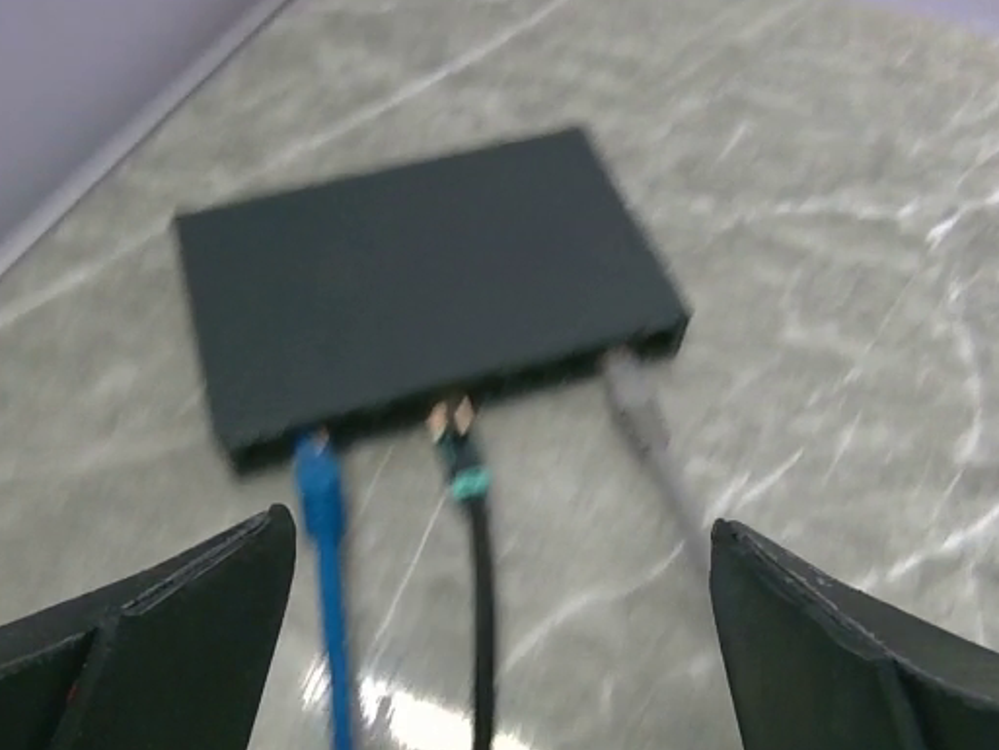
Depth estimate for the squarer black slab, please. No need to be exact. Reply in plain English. About 0.25 meters.
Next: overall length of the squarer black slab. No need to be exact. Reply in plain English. Around 0.15 meters long.
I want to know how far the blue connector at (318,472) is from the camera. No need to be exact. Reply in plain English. That's 0.23 meters.
